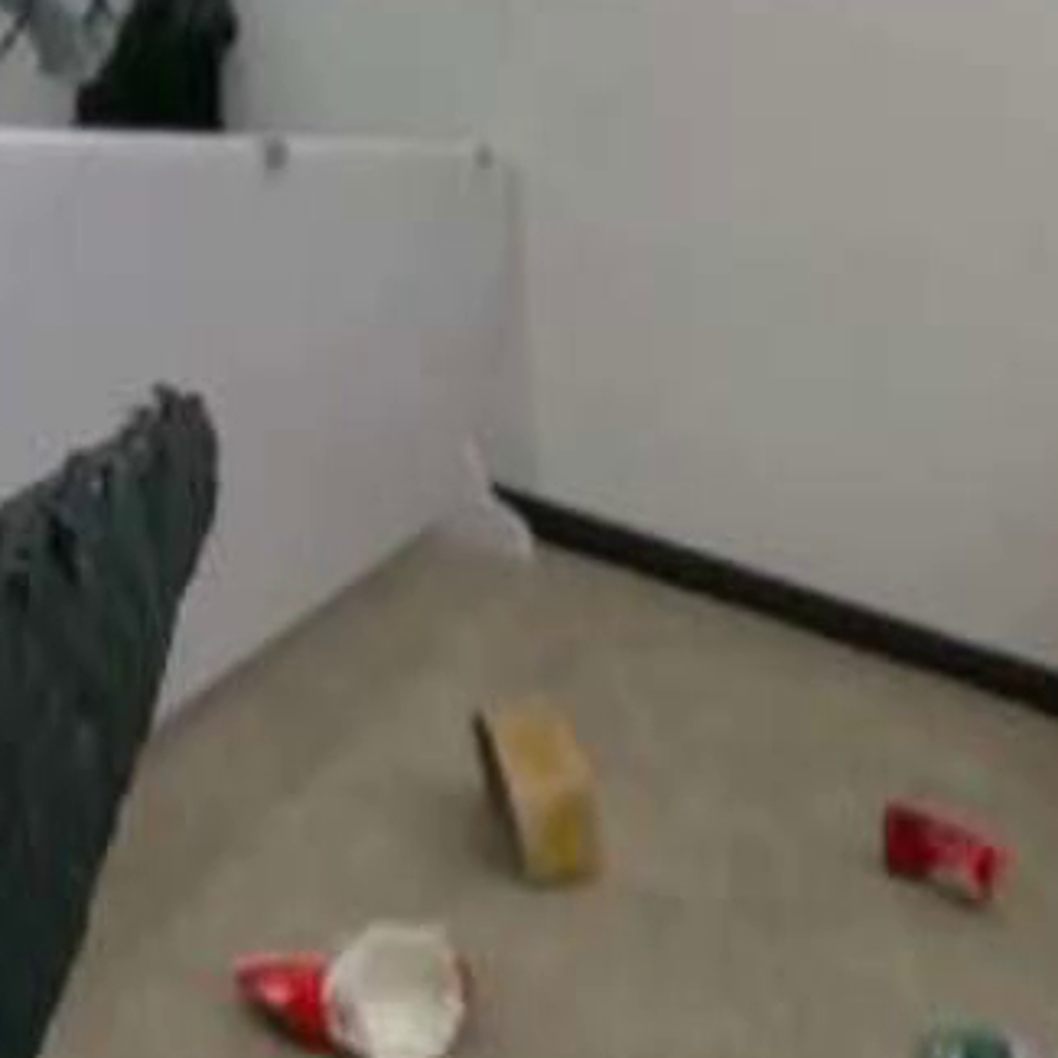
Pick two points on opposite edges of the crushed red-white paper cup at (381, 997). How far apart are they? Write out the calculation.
Actual size ~ 15.4 cm
Endpoints: (245, 997), (467, 997)
Size in pixels = 467 - 245 = 222 px
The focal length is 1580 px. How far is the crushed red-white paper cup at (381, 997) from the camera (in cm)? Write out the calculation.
Depth = focal length * actual size / size in pixels = 1580 * 15.4 / 222 = 109.6 cm
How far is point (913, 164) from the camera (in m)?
2.228
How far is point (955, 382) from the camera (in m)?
2.253
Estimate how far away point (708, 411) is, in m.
2.283
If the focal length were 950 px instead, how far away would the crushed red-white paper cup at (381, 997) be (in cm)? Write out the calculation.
Depth = focal length * actual size / size in pixels = 950 * 15.4 / 222 = 65.9 cm
